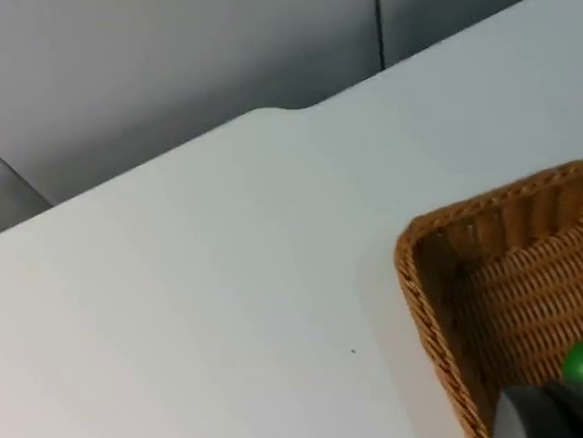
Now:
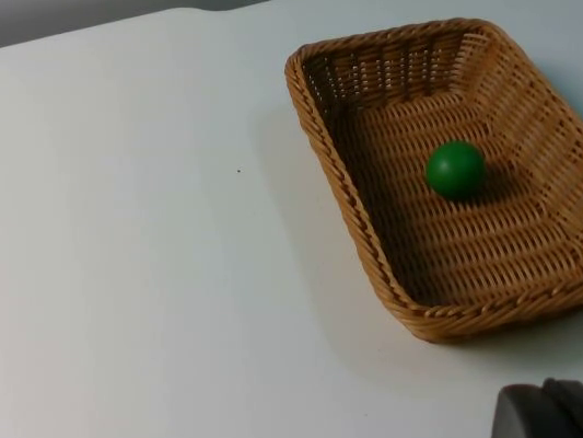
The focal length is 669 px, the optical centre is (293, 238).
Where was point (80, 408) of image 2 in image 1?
out of view
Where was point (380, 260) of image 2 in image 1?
out of view
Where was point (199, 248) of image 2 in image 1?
out of view
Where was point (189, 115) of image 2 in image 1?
[292, 271]
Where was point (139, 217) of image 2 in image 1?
[263, 419]
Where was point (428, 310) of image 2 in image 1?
out of view
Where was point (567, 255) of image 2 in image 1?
out of view
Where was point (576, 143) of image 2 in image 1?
out of view
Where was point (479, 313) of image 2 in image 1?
out of view
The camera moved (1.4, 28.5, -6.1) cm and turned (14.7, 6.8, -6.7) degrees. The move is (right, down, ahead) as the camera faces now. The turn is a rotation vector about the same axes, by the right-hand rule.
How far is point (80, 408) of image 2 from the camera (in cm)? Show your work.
In image 1: out of view, so can't triangulate
Depth ≈ 43.1 cm
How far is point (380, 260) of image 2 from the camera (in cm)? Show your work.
In image 1: out of view, so can't triangulate
Depth ≈ 43.2 cm
